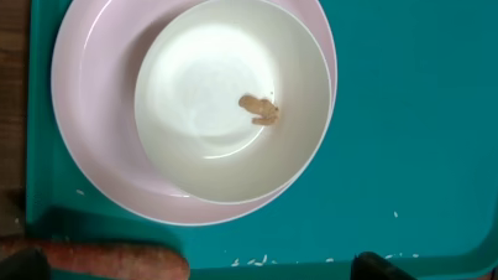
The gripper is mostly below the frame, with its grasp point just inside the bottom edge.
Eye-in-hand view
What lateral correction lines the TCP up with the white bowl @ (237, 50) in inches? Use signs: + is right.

+1

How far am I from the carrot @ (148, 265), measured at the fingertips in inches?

7

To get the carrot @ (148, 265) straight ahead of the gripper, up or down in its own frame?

down

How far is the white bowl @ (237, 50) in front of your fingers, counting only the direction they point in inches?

8

